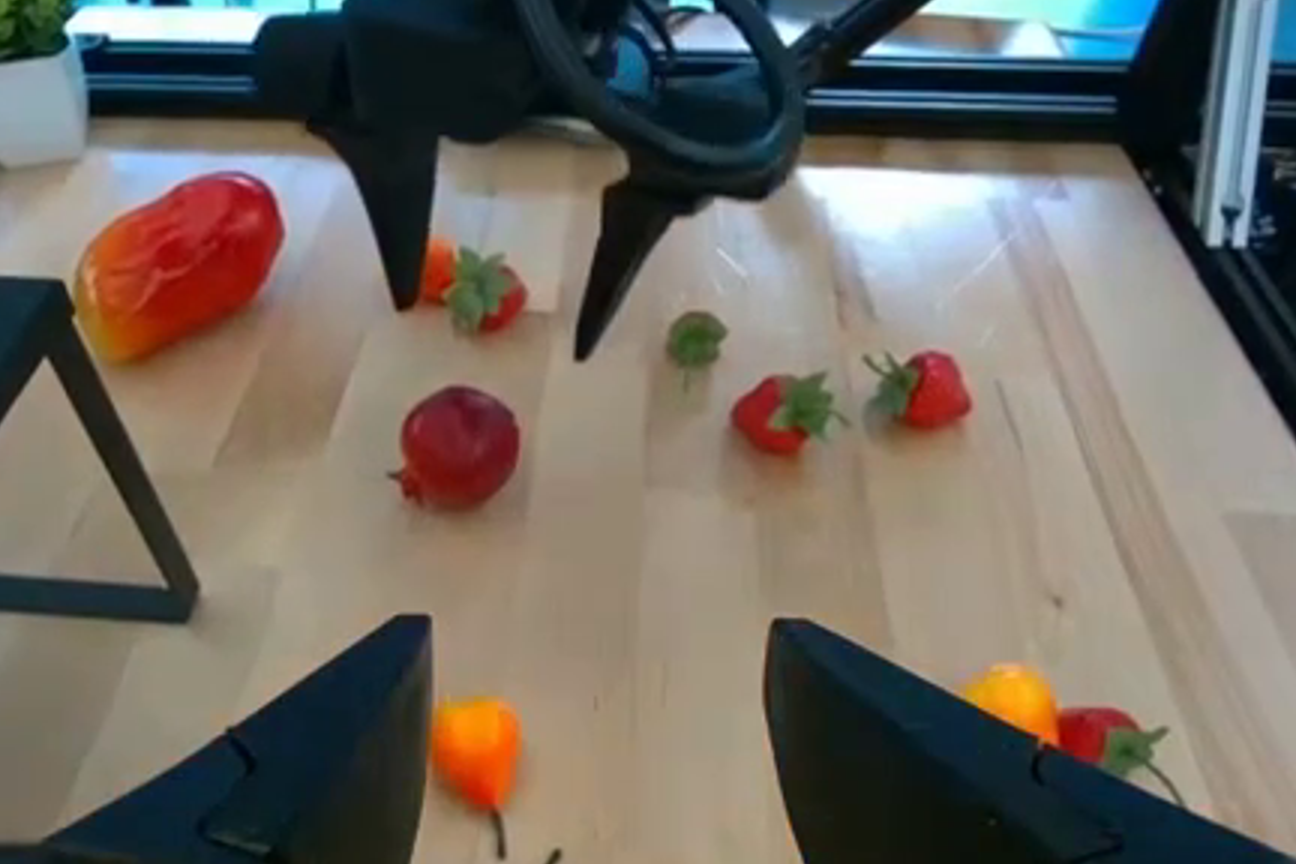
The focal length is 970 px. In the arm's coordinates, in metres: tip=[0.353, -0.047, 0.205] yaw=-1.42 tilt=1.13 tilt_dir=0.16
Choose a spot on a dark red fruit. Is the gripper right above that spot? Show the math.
Dark red fruit: at (460, 448)
Going straight down, the gripper lands: below the image
Error right in the image ≈ -0.031 m
Error up in the image ≈ 0.218 m
Image right, in the arm's axes = (cos(yaw), sin(yaw)) = (cos(-1.42), sin(-1.42)) = (0.150, -0.989)
Image up, in the arm's axes = (-sin(yaw), cos(yaw)) = (0.989, 0.150)
Move = error right * image right + error up * image up = -0.031 * (0.150, -0.989) + 0.218 * (0.989, 0.150) = (0.211, 0.063) m
Goal = tip + move = (0.353, -0.047) + (0.211, 0.063) = (0.564, 0.016) m
Length of the move = sqrt(0.211^2 + 0.063^2) = 0.220 m
Lined up (within 0.02 m)? 0.220 >= 0.02, so no
